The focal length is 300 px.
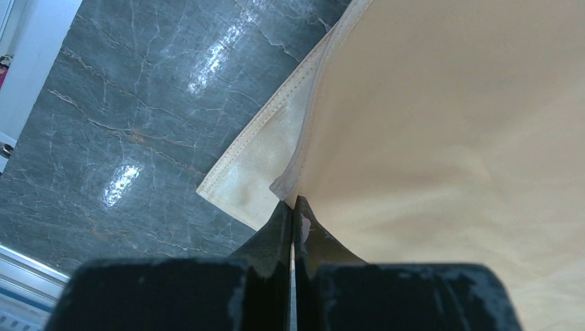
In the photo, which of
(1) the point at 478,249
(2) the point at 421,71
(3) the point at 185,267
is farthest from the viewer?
(1) the point at 478,249

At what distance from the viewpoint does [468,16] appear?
0.441 feet

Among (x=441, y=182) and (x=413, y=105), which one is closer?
(x=413, y=105)

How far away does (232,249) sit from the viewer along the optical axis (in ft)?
0.752

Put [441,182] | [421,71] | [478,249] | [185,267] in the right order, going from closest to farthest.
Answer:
[185,267], [421,71], [441,182], [478,249]

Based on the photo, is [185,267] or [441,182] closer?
[185,267]

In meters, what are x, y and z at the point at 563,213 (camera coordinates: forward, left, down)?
(0.195, -0.176, 0.031)

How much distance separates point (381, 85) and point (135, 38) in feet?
0.414

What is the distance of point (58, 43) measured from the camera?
15.6cm

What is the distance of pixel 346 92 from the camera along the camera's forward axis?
153mm

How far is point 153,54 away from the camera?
5.98 inches

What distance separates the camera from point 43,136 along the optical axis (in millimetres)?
181

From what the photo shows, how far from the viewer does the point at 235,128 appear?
173 mm

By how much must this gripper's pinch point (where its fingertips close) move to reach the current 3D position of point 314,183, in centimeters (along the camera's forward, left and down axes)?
(3.3, -1.2, -0.8)

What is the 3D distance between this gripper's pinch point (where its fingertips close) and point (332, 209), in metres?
0.054

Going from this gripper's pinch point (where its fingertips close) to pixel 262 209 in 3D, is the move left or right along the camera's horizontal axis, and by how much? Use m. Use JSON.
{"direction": "left", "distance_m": 0.022}

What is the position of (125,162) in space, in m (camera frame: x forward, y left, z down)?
(0.189, 0.110, -0.003)

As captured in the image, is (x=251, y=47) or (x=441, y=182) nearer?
(x=251, y=47)

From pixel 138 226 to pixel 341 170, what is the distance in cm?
15.5

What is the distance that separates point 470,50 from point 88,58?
0.192 meters

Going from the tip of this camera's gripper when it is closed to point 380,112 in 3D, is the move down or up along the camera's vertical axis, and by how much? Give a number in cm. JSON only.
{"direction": "up", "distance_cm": 4.8}

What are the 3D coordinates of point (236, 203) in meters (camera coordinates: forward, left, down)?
(0.202, 0.041, 0.025)

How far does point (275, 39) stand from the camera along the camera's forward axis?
146 millimetres

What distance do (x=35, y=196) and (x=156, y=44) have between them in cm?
15.2

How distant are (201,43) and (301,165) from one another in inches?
3.16

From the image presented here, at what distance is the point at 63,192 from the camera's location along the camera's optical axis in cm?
20.4

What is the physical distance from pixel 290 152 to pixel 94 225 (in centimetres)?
16.2
